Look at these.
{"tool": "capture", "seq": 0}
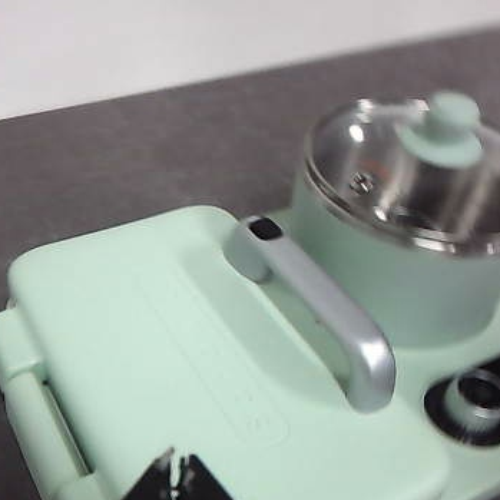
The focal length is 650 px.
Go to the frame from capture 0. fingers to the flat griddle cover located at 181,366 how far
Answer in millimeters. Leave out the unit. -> 239
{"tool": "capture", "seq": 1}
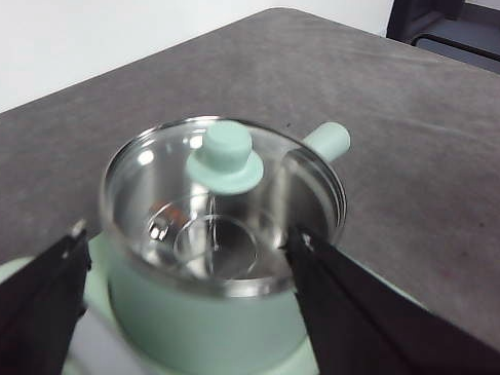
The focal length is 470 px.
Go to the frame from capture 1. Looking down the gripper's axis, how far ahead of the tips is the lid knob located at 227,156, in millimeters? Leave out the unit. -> 152
